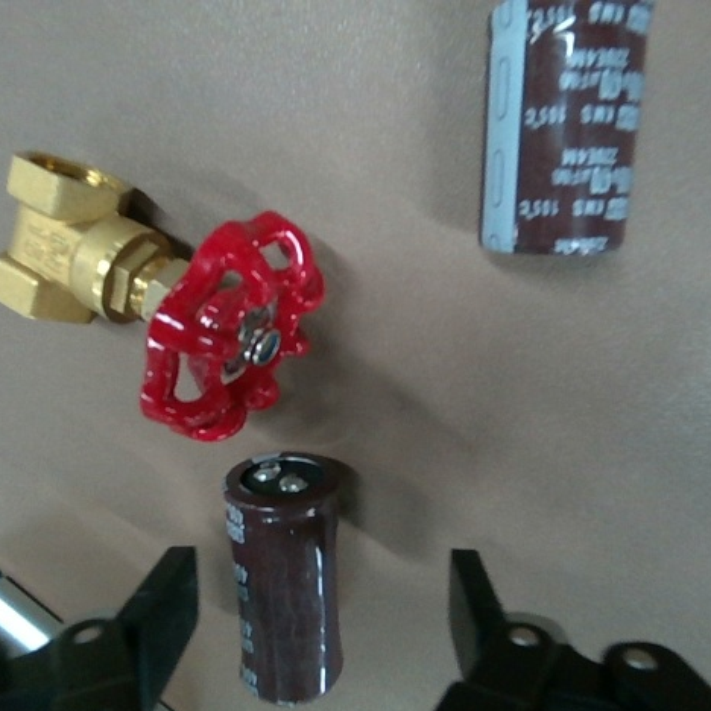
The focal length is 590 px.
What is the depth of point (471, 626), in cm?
12.4
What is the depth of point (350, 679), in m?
0.188
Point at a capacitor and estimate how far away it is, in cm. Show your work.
Location: (281, 494)
Edges: (236, 579), (336, 577)
Span in the image = √((336 - 236)² + (579 - 577)²) = 100 px
True span ≈ 2.6 cm
Depth = focal length · true span / span in the image = 590 · 2.6 / 100 = 15.3 cm
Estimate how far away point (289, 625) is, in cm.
15.0
